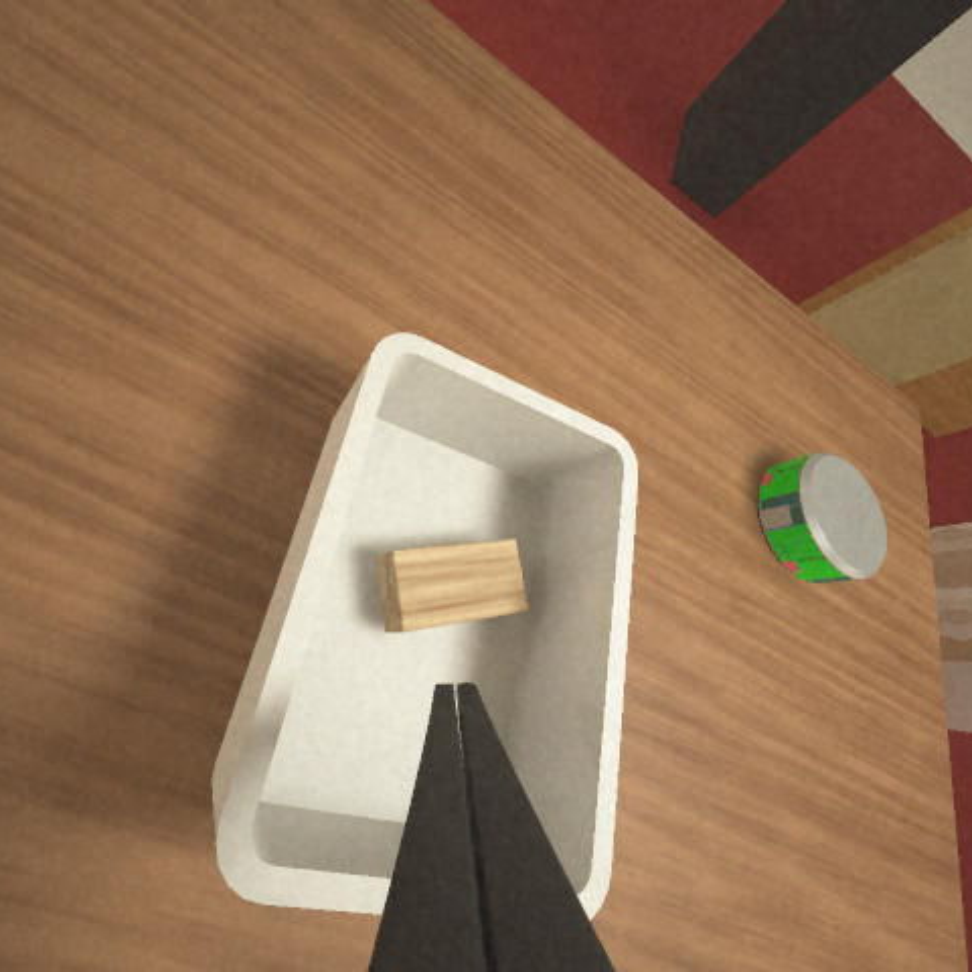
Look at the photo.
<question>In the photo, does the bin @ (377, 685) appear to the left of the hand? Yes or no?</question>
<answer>yes</answer>
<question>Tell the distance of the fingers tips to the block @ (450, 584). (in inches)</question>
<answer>The straight-line distance between the gripper tips and the block @ (450, 584) is 2.8 inches.</answer>
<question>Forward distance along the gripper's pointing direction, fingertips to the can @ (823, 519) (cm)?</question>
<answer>Projected onto the approach axis, the distance from the fingertips to the can @ (823, 519) comes to 16.8 centimeters.</answer>
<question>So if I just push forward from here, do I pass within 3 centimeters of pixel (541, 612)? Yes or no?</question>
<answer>no</answer>
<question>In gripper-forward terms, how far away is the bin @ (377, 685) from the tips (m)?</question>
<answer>Ignoring sideways offset, the bin @ (377, 685) is ahead of the fingertips along the tool axis by 0.059 meters.</answer>
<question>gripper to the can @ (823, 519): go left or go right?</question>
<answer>For alignment with the can @ (823, 519), the direction of travel is right.</answer>
